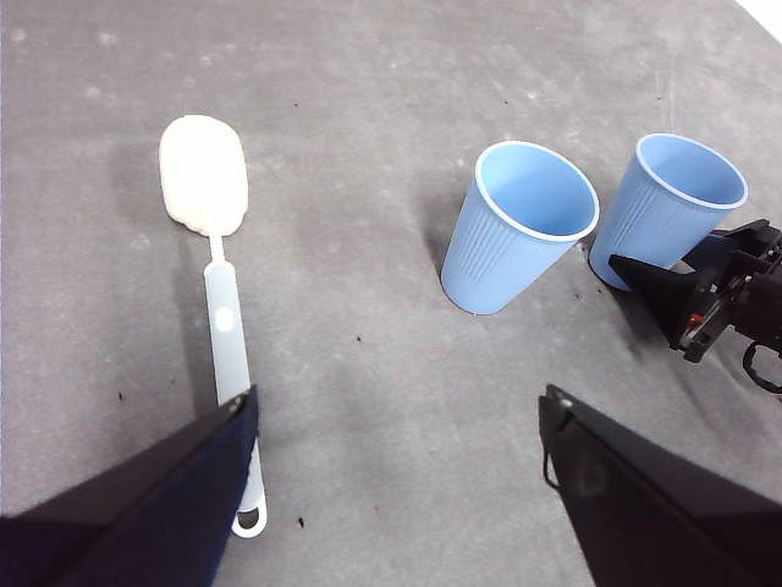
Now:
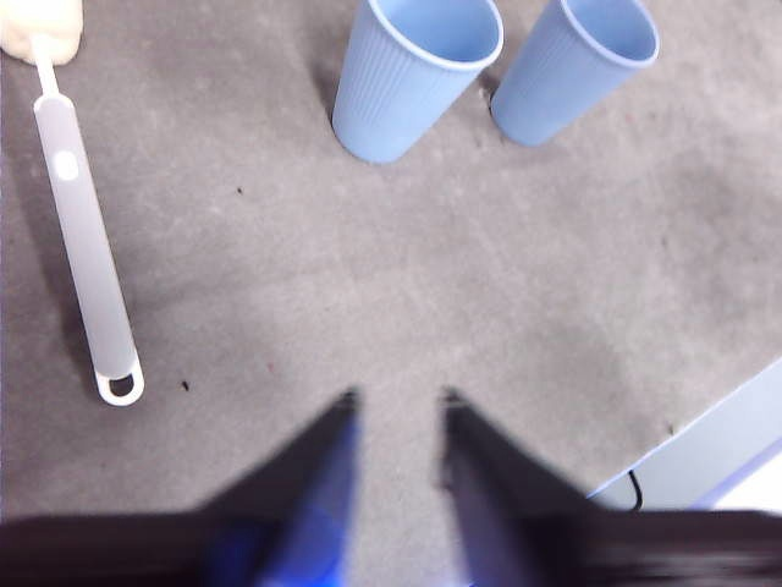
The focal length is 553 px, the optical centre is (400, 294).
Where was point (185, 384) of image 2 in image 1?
[301, 521]
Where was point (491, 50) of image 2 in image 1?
[588, 223]
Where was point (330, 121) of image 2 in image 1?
[439, 277]
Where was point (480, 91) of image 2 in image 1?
[578, 246]
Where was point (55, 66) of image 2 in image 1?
[222, 237]
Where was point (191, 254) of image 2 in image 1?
[314, 397]
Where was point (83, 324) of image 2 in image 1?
hidden
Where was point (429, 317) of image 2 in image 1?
[530, 467]
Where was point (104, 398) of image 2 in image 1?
[233, 529]
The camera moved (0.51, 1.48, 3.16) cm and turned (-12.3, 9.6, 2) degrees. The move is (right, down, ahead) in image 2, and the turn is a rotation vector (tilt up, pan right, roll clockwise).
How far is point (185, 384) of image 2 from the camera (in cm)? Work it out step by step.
Match in image 1: (301, 521)
Lens distortion: small
Without the rotation = (301, 521) rotated by (12.3, -9.6, -2) degrees = (217, 403)
Parallax in x = 217 - 185 = 32 px
Pixels from centre = 217 - 400 = -183 px
Depth = (focal length · move right - pixels from centre · move ahead) / parallax = (553 · 0.51 - (-183) · 3.16) / 32 = (282.03 - (-578.28)) / 32 = 860.31 / 32 = 26.9 cm
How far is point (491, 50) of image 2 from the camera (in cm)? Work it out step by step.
Match in image 1: (588, 223)
Lens distortion: small
Without the rotation = (588, 223) rotated by (12.3, -9.6, -2) degrees = (491, 97)
Parallax in y = 97 - 50 = 47 px
Pixels from centre = 97 - 294 = -197 px
Depth = (focal length · move down - pixels from centre · move ahead) / parallax = (553 · 1.48 - (-197) · 3.16) / 47 = (818.44 - (-622.52)) / 47 = 1440.96 / 47 = 30.7 cm
